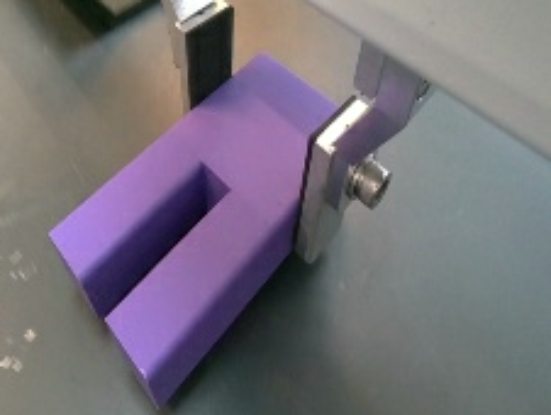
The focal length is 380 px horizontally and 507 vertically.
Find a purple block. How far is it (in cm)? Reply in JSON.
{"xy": [193, 259], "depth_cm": 11.4}
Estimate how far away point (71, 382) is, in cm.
12.7
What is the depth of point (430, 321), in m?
0.139
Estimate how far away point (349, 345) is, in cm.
13.5
